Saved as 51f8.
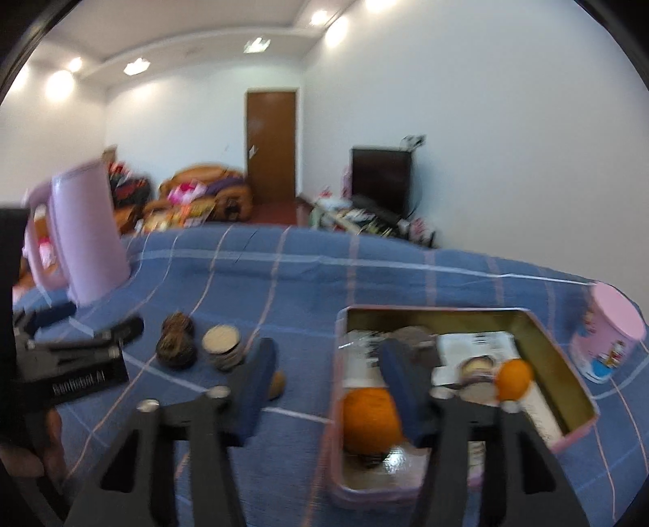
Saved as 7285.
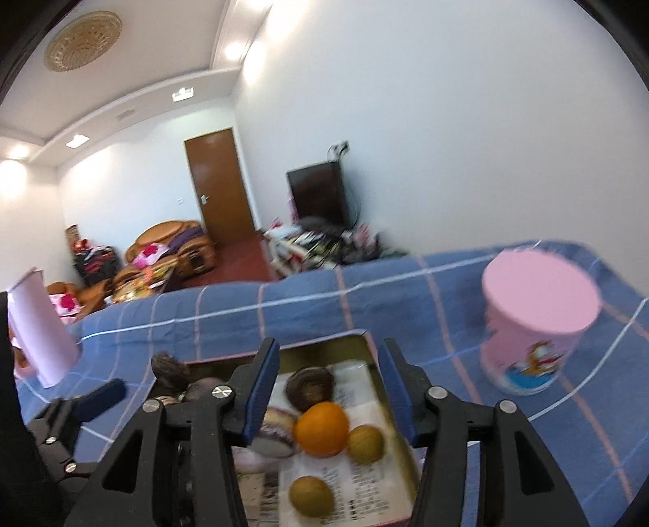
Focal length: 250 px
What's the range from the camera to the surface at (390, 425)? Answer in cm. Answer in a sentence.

The surface at (390, 425) sits 15.5 centimeters from the camera.

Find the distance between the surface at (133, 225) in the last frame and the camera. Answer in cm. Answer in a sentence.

The image puts the surface at (133, 225) in the last frame at a depth of 314.0 centimeters.

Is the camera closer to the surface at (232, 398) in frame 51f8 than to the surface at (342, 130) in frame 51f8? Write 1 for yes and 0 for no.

1

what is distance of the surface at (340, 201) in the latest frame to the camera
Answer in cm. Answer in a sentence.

The z-distance from the camera to the surface at (340, 201) in the latest frame is 144.2 centimeters.

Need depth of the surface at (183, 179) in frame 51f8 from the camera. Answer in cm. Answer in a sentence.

From where the picture was taken, the surface at (183, 179) in frame 51f8 is about 306.2 centimeters away.

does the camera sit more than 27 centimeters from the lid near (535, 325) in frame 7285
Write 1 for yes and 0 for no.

0

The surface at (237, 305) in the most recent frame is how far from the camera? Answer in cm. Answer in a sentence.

The image puts the surface at (237, 305) in the most recent frame at a depth of 26.6 centimeters.

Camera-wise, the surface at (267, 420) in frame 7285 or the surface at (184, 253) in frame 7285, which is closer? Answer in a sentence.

Between the surface at (184, 253) in frame 7285 and the surface at (267, 420) in frame 7285, the nearer to the camera turns out to be the surface at (267, 420) in frame 7285.

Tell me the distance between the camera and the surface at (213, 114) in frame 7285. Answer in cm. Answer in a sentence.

Relative to the camera, the surface at (213, 114) in frame 7285 sits at a depth of 332.5 centimeters.

